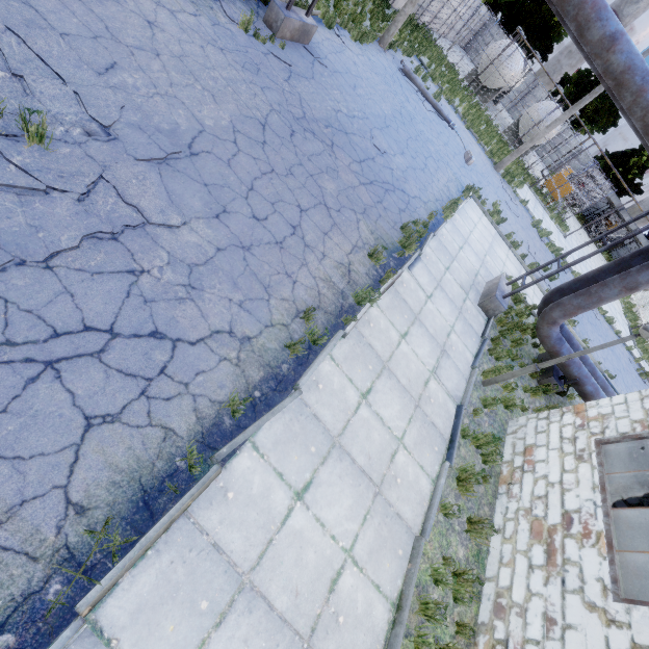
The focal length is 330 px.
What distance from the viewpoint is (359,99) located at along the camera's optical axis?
1153 cm

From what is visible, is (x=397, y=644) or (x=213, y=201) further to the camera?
(x=213, y=201)

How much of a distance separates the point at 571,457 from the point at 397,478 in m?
3.69

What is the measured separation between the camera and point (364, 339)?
631cm

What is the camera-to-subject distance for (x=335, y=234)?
7.19 metres

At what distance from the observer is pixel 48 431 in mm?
3049

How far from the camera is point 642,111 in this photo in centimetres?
672

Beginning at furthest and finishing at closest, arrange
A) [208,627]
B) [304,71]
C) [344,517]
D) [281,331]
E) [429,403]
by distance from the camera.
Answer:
[304,71] > [429,403] > [281,331] > [344,517] > [208,627]

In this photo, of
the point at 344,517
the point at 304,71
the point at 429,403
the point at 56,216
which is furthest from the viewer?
the point at 304,71

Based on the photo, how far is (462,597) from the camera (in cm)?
514

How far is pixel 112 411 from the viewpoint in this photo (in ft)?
11.2

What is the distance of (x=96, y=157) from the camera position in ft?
14.8

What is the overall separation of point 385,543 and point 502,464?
4.04 metres

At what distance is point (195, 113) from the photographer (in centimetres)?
609

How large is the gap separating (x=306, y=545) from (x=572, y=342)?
415 inches

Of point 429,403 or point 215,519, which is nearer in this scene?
point 215,519

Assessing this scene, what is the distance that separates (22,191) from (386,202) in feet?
25.9

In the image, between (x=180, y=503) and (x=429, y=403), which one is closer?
(x=180, y=503)

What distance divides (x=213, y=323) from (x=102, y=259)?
1.49 meters

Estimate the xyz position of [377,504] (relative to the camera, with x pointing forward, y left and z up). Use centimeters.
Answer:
(490, -78, -266)

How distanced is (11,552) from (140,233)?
352 cm

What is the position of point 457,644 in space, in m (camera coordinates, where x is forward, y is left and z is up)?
(4.73, -1.89, -4.56)

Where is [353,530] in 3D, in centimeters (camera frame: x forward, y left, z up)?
(449, -39, -279)
